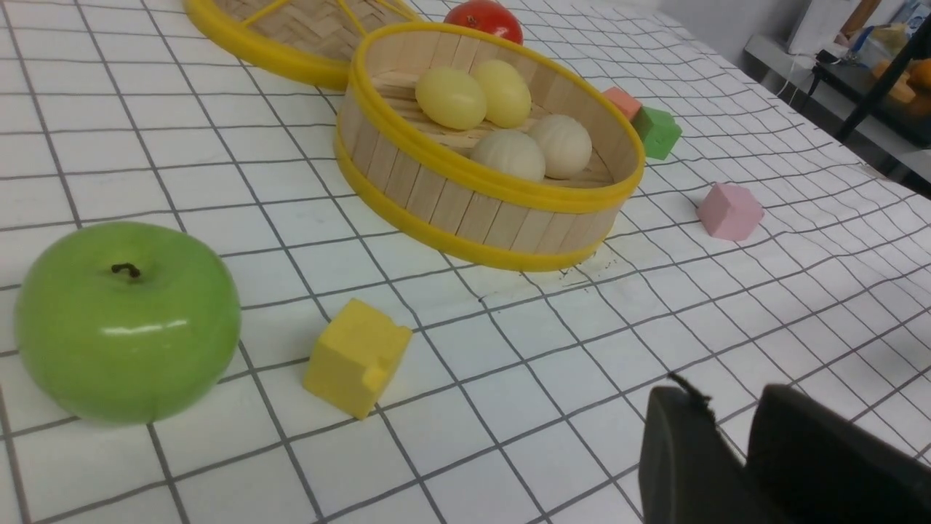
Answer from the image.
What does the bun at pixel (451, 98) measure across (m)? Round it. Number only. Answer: 0.05
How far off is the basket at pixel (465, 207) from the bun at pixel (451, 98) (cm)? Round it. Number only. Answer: 10
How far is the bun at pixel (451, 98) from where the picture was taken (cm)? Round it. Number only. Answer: 46
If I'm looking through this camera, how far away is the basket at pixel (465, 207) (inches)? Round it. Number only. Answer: 16
